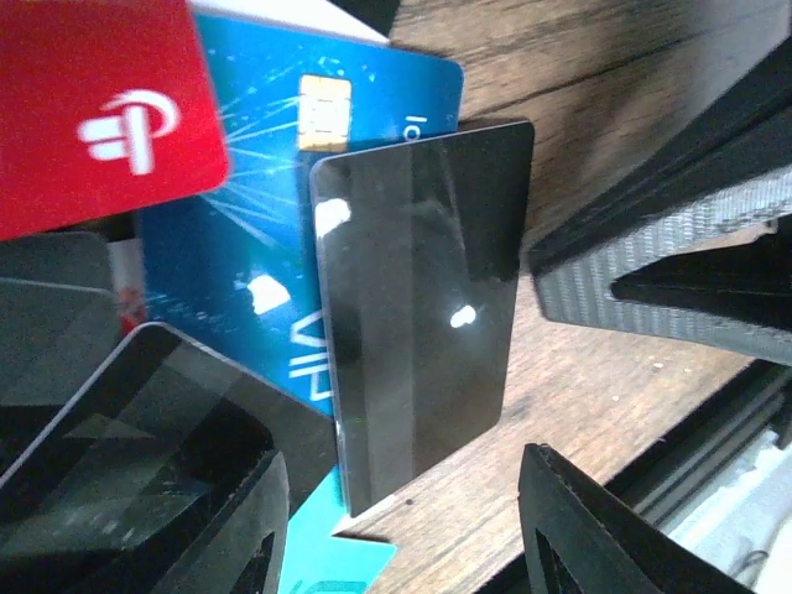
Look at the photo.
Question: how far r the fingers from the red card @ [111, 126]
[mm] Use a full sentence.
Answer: Distance from the claw tips to the red card @ [111, 126] is estimated at 76 millimeters.

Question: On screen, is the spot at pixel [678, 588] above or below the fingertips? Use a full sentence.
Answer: The spot at pixel [678, 588] appears below the fingertips in the picture.

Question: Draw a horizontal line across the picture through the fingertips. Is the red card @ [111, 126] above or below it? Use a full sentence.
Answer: The red card @ [111, 126] appears above the fingertips in the picture.

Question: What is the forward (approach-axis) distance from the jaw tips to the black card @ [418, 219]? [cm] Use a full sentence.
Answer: The forward offset of the black card @ [418, 219] from the gripper's fingertips along the tool axis is 2 centimeters.

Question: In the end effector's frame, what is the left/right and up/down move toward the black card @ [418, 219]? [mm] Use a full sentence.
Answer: To center the black card @ [418, 219] on the tool axis, the gripper moves 3 millimeters right and 47 millimeters up.

